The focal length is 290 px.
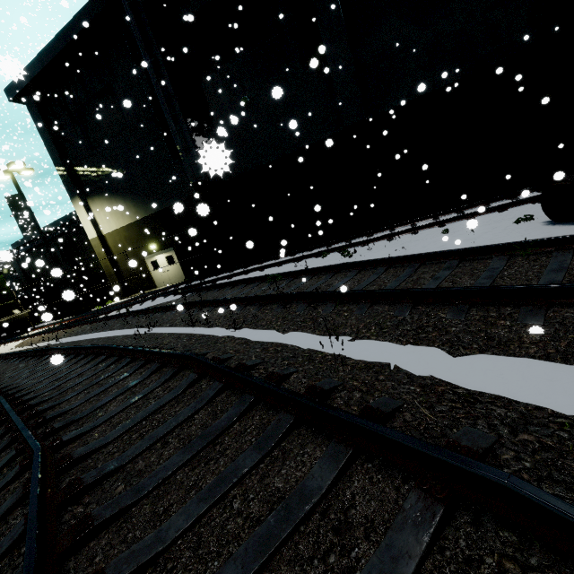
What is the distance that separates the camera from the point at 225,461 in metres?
2.61

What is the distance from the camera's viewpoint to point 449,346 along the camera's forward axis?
3.32 m

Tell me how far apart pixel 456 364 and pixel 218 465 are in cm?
255

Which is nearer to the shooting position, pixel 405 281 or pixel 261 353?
pixel 261 353

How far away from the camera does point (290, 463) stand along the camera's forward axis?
93.1 inches

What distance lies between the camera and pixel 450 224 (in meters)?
9.51

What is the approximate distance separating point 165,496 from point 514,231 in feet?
27.9

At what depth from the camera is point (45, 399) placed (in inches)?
218

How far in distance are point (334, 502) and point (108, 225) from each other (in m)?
24.4

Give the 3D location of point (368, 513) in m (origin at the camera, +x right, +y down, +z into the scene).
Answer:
(0.51, 1.43, 1.81)

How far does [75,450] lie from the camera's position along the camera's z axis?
3379mm

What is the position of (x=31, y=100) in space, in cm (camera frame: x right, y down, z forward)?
(-1720, -1260, 1934)

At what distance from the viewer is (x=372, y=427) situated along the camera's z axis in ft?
6.81

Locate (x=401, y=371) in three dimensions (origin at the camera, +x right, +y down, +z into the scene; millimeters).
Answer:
(1259, 933, 3160)

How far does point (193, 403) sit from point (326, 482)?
2.22 m

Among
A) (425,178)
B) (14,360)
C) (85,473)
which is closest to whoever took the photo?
(85,473)

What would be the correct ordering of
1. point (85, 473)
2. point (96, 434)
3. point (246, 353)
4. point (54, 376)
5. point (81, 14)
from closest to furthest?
point (85, 473)
point (96, 434)
point (246, 353)
point (54, 376)
point (81, 14)

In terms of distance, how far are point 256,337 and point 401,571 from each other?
14.0ft

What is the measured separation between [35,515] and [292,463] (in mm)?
2101

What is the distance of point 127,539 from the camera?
215cm

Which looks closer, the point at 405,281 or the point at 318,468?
the point at 318,468

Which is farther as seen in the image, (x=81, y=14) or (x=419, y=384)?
(x=81, y=14)

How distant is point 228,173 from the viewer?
653 inches
